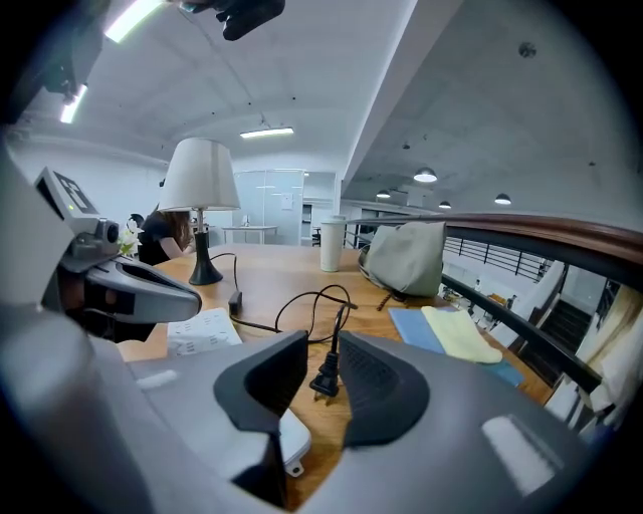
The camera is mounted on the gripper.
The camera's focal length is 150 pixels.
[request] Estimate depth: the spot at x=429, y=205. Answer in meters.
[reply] Roughly 5.201 meters.
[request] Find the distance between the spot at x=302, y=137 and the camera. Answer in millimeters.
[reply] Estimated at 3420 millimeters.
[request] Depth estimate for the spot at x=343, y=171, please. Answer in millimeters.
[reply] Maybe 3612 millimeters.
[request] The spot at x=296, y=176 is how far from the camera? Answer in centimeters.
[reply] It's roughly 382.7 centimeters from the lens.
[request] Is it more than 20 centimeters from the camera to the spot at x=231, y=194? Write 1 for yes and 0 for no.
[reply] 1
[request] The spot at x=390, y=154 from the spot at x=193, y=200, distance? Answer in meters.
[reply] Looks like 5.038 meters.
